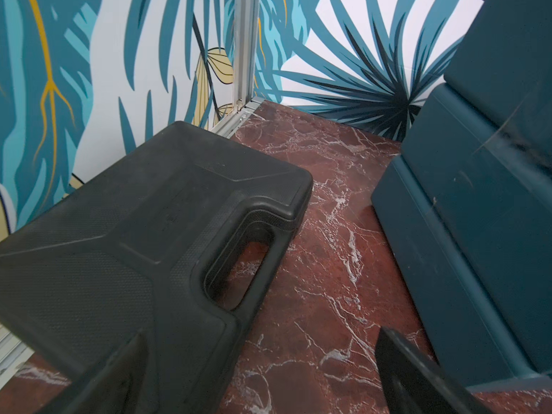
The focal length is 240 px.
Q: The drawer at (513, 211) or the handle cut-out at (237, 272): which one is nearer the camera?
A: The drawer.
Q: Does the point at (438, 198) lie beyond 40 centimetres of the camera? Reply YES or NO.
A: NO.
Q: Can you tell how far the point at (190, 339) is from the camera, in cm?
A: About 14 centimetres.
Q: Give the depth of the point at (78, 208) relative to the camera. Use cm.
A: About 19 centimetres.
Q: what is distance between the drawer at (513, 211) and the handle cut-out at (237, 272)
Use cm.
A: About 22 centimetres.
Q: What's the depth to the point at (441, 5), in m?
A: About 0.35 metres.
